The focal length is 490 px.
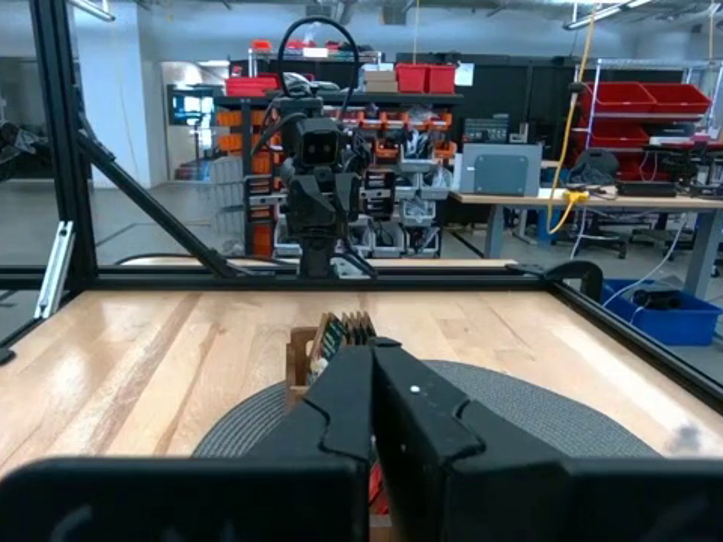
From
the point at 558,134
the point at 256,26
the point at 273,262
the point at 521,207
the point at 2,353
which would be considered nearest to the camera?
the point at 2,353

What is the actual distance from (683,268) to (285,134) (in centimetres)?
350.9

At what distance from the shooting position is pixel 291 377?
405 millimetres

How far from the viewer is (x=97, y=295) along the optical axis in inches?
27.09

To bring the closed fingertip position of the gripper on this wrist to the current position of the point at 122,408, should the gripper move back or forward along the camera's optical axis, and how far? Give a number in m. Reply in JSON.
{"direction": "forward", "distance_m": 0.313}

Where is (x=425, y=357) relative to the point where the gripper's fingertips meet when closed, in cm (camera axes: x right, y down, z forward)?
(6.6, 7.5, 43.6)

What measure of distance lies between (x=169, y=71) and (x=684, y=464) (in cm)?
486.2

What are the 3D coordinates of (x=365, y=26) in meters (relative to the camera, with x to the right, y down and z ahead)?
(0.025, -2.074, 4.204)

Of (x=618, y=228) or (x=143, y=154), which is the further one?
(x=143, y=154)

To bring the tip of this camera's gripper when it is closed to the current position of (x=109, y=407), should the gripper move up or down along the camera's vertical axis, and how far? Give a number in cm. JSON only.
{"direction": "down", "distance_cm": 10.2}

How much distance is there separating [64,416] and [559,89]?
311.2 cm

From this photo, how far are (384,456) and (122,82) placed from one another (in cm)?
491.6

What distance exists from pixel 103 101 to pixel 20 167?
13.557 ft

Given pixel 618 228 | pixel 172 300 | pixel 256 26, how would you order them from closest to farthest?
pixel 172 300, pixel 618 228, pixel 256 26

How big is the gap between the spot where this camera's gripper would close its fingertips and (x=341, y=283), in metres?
0.634

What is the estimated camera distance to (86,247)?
70.1 cm

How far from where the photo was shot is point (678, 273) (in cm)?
325.9

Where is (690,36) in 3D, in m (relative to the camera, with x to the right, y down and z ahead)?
(2.839, -2.031, 4.484)

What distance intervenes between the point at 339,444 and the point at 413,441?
1.6cm

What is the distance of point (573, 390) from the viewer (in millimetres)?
490

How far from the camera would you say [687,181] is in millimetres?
2692

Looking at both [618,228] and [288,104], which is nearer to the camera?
[288,104]

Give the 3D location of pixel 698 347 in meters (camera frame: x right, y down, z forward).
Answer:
(1.577, 0.358, 2.424)

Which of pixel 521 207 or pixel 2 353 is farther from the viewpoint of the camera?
pixel 521 207

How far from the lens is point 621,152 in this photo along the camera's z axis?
3.375 metres

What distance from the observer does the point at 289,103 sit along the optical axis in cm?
60.6

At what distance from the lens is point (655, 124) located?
133.87 inches
